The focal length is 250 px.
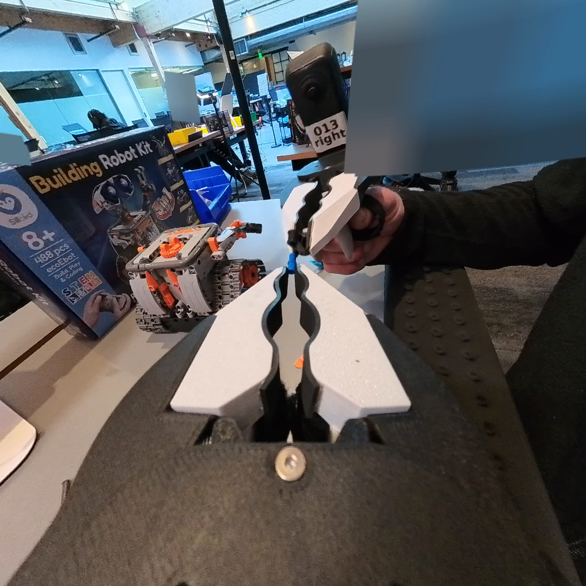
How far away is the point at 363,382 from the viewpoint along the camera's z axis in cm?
6.9

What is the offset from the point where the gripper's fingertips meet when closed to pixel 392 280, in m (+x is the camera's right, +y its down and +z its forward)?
(0.131, -0.002, 0.172)

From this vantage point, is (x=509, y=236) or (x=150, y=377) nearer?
(x=150, y=377)

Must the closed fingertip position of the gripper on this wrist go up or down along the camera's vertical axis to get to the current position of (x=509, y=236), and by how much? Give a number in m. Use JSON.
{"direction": "up", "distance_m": 0.052}

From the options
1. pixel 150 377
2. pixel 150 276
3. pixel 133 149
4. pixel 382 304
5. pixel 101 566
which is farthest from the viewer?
pixel 133 149

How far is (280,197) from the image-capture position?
22.8cm

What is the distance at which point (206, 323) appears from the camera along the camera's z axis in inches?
3.57

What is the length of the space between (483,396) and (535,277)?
1.568 metres

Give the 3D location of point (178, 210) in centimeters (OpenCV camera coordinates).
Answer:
(-23.0, -16.7, 49.5)

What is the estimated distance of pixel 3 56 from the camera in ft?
14.190

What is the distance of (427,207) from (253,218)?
1.407ft

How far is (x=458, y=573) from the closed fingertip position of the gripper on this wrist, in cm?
13.1

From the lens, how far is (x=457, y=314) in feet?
0.865

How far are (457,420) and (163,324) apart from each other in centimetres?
34.4

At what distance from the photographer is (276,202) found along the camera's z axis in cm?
68.4

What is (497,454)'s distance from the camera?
6.65 inches

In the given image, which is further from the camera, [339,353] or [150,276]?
[150,276]

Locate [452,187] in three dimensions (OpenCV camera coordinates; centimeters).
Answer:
(132.7, -87.3, 204.2)

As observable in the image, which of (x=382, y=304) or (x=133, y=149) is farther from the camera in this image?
(x=133, y=149)

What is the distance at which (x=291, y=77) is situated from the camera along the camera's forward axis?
206mm

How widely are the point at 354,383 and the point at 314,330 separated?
0.027 metres

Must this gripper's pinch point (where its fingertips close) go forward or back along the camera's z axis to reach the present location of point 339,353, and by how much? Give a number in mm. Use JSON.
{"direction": "back", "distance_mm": 73}

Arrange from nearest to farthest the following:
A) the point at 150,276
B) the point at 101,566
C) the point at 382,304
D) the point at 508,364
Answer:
the point at 101,566, the point at 150,276, the point at 382,304, the point at 508,364

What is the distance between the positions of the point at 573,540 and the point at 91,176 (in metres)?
0.582

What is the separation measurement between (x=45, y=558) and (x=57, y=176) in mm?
410

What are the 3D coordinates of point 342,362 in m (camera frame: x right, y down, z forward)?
(0.015, 0.021, 0.075)

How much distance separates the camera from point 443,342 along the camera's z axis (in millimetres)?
240
